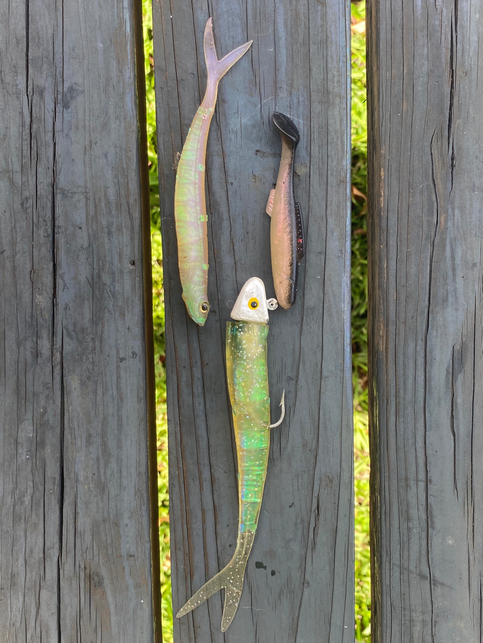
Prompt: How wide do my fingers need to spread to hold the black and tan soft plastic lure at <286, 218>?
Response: 2.2 cm

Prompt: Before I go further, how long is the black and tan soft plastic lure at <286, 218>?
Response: 14.0 cm

